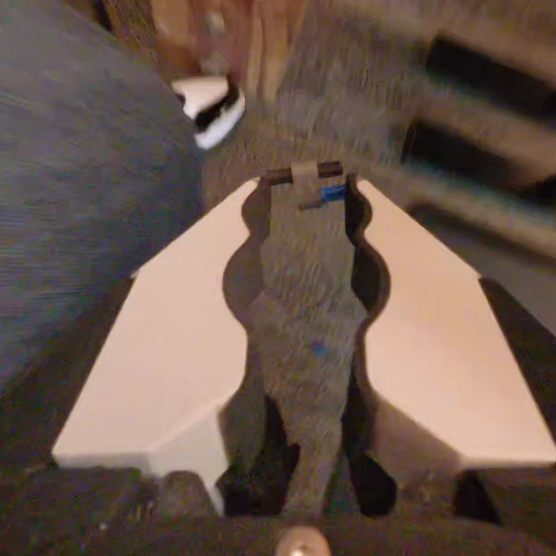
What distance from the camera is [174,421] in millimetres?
70

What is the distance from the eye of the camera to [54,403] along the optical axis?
0.242 feet

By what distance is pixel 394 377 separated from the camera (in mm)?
75

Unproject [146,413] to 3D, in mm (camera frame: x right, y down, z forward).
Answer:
(-18, 19, 72)

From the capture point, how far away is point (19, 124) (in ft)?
0.389

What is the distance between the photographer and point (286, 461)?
0.641 meters

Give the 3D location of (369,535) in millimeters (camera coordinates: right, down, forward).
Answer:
(10, 27, 54)

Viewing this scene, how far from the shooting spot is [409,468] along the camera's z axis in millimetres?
72

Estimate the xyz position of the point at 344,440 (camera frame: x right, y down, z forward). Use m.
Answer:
(0.095, 0.218, 0.671)

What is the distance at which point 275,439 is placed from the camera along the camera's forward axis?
2.013 feet

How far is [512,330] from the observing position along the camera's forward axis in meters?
0.081

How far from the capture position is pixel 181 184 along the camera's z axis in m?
0.166
